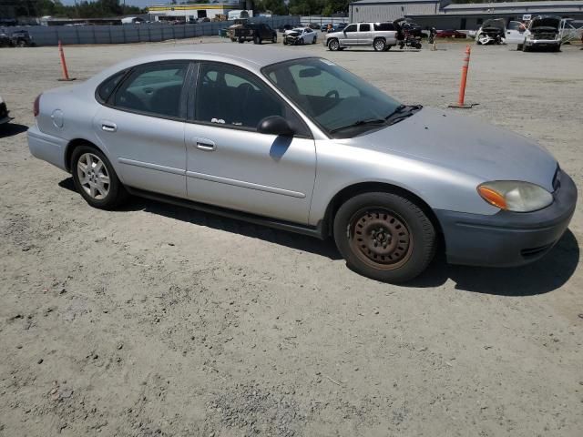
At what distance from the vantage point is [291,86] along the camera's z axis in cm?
387

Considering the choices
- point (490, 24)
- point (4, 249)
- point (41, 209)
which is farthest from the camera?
point (490, 24)

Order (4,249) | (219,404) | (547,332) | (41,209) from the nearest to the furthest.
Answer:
(219,404) → (547,332) → (4,249) → (41,209)

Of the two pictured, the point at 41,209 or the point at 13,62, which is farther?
the point at 13,62

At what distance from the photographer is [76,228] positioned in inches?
179

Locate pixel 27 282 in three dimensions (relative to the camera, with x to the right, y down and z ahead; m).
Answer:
(-1.98, 0.48, 3.64)

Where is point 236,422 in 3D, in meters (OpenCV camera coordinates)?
(-0.27, 1.01, 2.40)

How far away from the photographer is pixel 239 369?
277 cm

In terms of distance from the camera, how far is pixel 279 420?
2412 mm

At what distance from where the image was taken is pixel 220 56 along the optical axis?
13.3 ft

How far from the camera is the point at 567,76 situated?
51.5 feet

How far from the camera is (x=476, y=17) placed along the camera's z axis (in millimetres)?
59469

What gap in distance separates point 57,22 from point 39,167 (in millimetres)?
72927

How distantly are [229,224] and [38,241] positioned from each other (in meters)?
1.69

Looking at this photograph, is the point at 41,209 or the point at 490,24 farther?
the point at 490,24

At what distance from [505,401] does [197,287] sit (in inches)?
84.5

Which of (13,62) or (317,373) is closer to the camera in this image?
(317,373)

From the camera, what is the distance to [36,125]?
5.15 metres

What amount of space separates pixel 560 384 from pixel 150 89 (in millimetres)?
3877

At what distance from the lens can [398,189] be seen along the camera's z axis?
335cm

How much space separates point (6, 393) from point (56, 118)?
3091 millimetres

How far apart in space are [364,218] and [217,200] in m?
1.32

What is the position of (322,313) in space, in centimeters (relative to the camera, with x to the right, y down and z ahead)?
(21, 64, 325)
